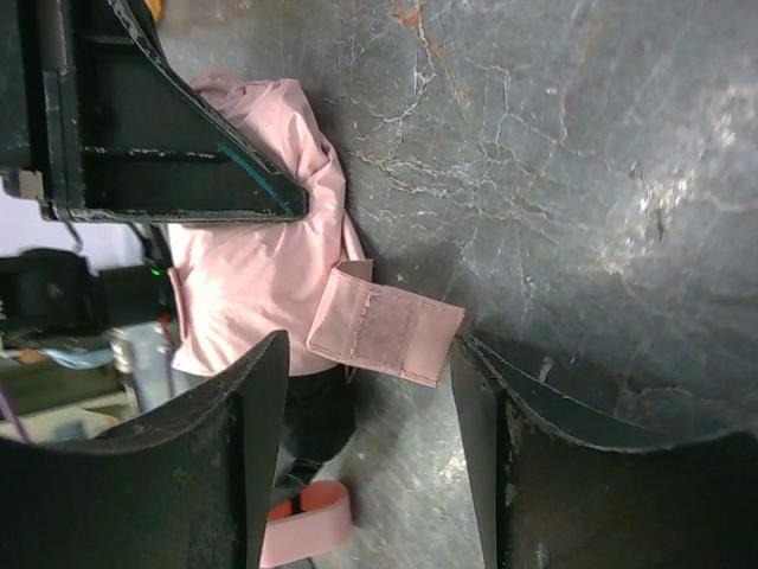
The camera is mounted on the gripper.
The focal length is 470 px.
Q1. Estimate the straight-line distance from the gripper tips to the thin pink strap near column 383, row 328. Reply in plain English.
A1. 1.0 cm away.

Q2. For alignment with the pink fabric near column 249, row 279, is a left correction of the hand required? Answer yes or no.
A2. yes

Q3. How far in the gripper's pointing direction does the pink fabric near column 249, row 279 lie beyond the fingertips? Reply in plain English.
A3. About 3.8 cm.

